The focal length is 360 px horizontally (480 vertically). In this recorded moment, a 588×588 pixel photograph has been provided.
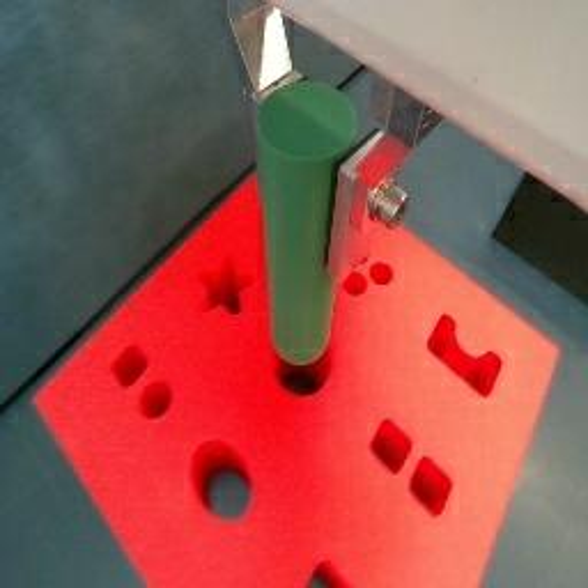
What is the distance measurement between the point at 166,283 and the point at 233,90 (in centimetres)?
17.3

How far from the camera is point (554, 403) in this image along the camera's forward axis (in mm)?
264

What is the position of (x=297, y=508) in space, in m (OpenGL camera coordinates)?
(0.005, -0.082, -0.185)

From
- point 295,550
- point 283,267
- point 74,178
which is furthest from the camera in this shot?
point 74,178

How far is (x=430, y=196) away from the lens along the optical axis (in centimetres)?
35.2

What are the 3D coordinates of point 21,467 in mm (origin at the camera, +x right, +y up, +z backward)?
(-178, -86, -239)

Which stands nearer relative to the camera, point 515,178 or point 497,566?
point 497,566

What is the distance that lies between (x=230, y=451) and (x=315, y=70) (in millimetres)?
324

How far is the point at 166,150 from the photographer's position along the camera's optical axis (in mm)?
308

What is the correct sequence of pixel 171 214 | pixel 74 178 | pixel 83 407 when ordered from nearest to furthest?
pixel 83 407
pixel 74 178
pixel 171 214

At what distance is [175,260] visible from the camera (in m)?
0.251

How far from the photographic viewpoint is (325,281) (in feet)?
0.480

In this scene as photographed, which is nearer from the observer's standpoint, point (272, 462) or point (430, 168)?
point (272, 462)

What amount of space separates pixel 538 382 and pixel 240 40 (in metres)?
0.221

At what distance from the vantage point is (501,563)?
219mm

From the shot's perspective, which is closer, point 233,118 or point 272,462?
point 272,462

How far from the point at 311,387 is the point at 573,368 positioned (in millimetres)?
206

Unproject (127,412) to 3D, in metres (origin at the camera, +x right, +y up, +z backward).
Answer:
(-0.092, -0.050, -0.205)

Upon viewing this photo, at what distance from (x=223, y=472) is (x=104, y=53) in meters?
0.252

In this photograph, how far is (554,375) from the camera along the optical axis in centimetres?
27.3

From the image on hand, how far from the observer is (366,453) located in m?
0.197

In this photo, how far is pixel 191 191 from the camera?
0.323 metres

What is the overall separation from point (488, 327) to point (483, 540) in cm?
9.9
